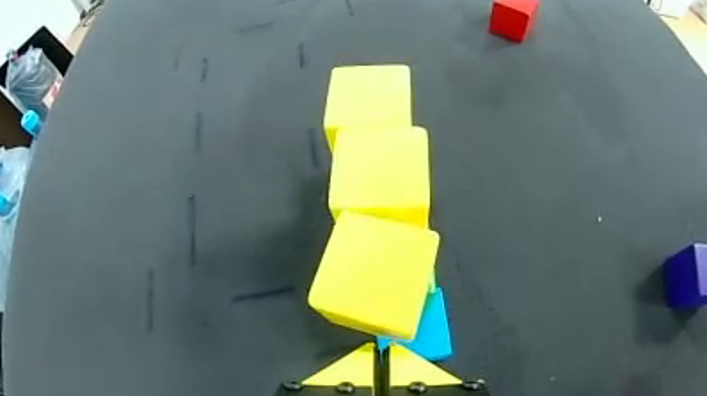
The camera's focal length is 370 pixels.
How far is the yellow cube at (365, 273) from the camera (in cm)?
10.2
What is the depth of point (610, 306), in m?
0.174
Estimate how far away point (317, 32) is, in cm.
28.3
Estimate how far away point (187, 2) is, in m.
0.334
